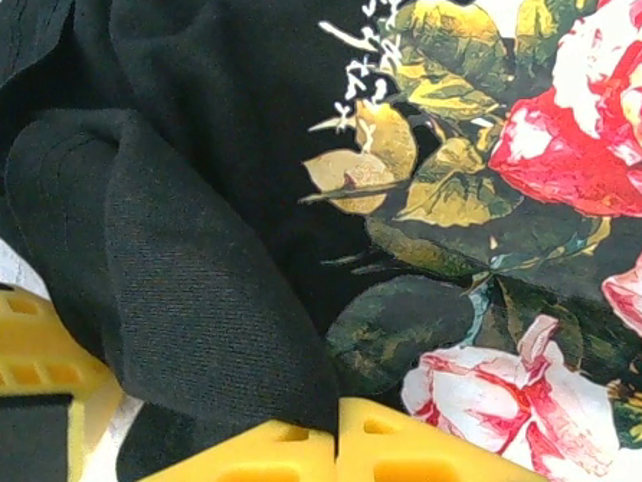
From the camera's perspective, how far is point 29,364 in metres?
0.172

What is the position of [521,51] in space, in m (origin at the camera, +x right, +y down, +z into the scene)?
(0.055, -0.052, 0.150)

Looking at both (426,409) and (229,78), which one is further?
(229,78)

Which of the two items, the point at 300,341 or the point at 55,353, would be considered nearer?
the point at 300,341

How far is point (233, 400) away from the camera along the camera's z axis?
0.327ft

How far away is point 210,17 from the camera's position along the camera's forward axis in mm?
195

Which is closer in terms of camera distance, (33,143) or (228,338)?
(228,338)

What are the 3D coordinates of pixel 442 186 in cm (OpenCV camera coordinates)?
(3.4, -1.5, 15.7)

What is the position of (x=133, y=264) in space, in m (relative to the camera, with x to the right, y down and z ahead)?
(-0.039, 0.005, 0.117)

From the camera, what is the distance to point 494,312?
147 millimetres

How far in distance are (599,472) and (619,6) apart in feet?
0.377

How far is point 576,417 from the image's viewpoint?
5.30 inches

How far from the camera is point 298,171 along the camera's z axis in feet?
0.589

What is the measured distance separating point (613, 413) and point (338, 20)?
5.41 inches

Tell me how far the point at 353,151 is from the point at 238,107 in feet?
0.144

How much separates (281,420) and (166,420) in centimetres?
10.6

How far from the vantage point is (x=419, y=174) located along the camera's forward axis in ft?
0.530

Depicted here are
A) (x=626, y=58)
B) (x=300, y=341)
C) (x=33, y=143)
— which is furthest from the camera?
(x=33, y=143)

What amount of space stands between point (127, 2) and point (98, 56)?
0.92 inches

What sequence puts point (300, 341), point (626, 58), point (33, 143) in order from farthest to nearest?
point (33, 143), point (626, 58), point (300, 341)

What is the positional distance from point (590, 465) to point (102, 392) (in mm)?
140

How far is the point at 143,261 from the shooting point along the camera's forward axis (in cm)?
11.6

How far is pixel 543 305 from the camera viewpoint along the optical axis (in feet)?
0.462
